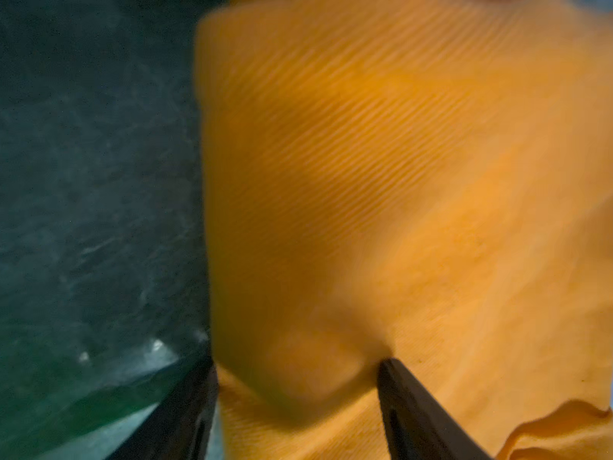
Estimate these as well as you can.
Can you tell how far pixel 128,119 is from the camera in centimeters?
6.4
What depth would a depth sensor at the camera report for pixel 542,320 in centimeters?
12.8
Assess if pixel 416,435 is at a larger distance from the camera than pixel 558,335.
no
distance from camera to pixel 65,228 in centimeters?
6.4
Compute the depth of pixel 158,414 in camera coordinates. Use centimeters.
6.8
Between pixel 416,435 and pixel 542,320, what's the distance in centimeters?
10.4
